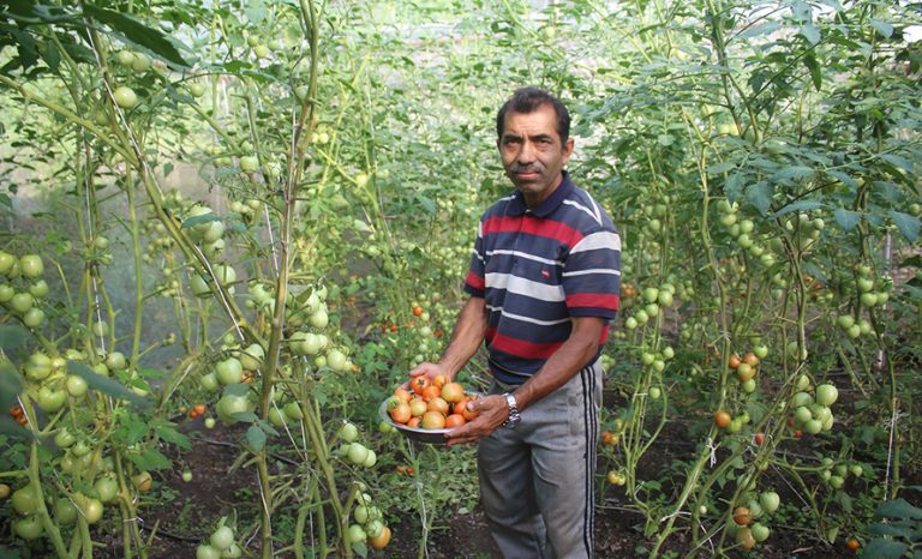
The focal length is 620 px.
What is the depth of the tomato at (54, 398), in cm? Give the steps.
Edges: (38, 399), (67, 399)
Actual size ≈ 6.6 cm
Size in the image = 67 - 38 = 29 px
Depth = focal length * actual size / size in the image = 620 * 6.6 / 29 = 141.1 cm
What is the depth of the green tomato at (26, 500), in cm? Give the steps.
Edges: (26, 484), (26, 515)
Actual size ≈ 7.0 cm
Size in the image = 515 - 484 = 31 px
Depth = focal length * actual size / size in the image = 620 * 7.0 / 31 = 140.0 cm
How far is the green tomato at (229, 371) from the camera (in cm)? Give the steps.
Edges: (215, 370), (243, 370)
Actual size ≈ 5.6 cm
Size in the image = 243 - 215 = 28 px
Depth = focal length * actual size / size in the image = 620 * 5.6 / 28 = 124.0 cm
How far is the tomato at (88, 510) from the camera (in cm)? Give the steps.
Edges: (76, 493), (97, 522)
Actual size ≈ 8.8 cm
Size in the image = sqrt((97 - 76)^2 + (522 - 493)^2) = 36 px
Depth = focal length * actual size / size in the image = 620 * 8.8 / 36 = 151.6 cm
